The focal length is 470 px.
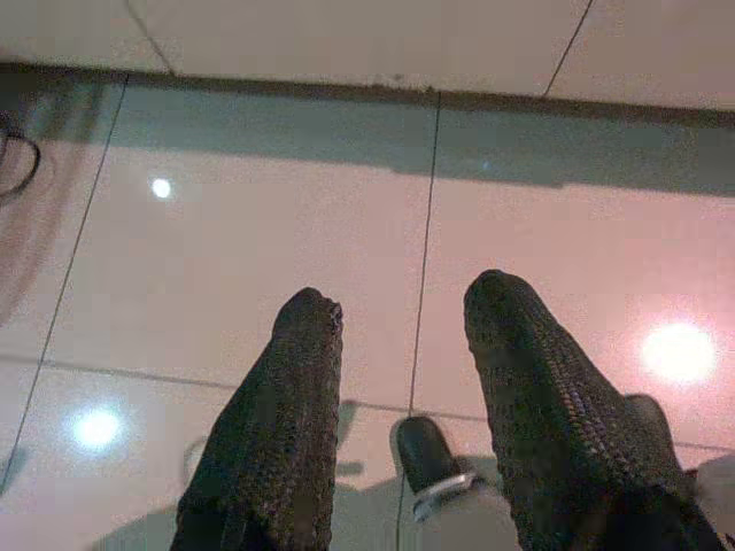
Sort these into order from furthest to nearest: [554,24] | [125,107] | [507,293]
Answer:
1. [125,107]
2. [554,24]
3. [507,293]

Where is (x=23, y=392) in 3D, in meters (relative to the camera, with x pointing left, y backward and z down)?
(0.524, -0.688, 0.165)

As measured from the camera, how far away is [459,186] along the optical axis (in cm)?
74.8

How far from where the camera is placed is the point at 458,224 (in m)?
0.72

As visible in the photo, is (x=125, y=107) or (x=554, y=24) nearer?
(x=554, y=24)

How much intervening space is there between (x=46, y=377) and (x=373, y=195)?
0.57m

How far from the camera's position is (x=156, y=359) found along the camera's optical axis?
27.03 inches

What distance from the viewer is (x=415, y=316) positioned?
0.69m

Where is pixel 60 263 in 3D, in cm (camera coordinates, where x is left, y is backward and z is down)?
(51.2, -75.0, -2.9)

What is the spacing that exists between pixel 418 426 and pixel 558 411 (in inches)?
22.84

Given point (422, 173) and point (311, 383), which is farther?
point (422, 173)

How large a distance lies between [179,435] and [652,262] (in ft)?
2.39

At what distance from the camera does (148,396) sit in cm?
66.0

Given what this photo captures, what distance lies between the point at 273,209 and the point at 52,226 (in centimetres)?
38.4

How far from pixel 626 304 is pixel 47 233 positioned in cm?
93.2

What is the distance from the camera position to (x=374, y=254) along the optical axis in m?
0.72

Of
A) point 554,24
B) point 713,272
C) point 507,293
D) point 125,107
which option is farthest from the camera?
point 125,107

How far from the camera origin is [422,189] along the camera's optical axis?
2.465 feet

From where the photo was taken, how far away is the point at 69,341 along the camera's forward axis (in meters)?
0.71

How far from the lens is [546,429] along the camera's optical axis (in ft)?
0.21

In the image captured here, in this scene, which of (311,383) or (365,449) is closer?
(311,383)

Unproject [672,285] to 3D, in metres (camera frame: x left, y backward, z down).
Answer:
(-0.438, -0.683, 0.006)

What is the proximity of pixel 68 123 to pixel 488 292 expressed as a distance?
99.0cm
